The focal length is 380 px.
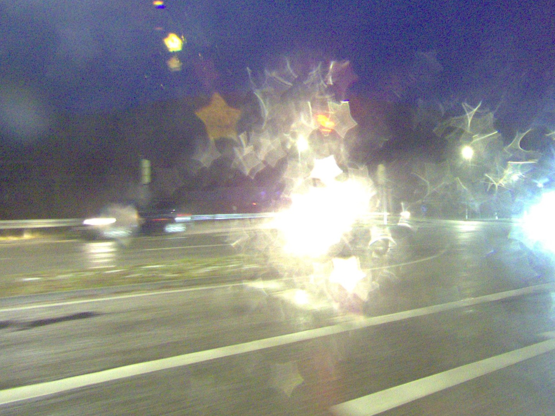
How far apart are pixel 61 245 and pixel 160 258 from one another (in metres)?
5.63

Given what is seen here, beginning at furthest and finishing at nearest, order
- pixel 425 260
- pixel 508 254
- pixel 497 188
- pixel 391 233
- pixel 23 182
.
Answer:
pixel 497 188 → pixel 23 182 → pixel 391 233 → pixel 508 254 → pixel 425 260

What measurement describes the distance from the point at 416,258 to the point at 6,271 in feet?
27.6

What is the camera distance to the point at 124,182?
2579 centimetres

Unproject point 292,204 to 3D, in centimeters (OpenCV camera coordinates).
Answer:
(155, -29, 3802)

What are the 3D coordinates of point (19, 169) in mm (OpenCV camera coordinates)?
(-13077, -1907, 20072)

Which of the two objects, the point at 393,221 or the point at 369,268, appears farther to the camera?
the point at 393,221

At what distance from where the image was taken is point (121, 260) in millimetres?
8674

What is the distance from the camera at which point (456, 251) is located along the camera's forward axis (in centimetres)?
1020

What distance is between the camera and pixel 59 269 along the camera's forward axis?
281 inches

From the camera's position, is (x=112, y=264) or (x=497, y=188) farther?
(x=497, y=188)

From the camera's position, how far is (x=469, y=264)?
834cm

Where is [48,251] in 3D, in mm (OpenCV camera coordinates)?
(-6058, 1112, 10457)

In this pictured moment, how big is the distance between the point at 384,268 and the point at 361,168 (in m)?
15.6

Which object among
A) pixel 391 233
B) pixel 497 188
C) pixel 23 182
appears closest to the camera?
pixel 391 233

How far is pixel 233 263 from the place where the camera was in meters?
7.84

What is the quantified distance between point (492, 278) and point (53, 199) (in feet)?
66.4

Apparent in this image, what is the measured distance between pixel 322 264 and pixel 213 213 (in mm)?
15813

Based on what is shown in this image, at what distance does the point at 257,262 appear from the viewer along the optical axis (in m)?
7.93

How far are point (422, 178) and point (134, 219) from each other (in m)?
20.9

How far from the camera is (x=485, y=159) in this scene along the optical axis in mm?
36183

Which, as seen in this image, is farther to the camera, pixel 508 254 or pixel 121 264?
pixel 508 254

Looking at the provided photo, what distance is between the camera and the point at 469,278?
705cm
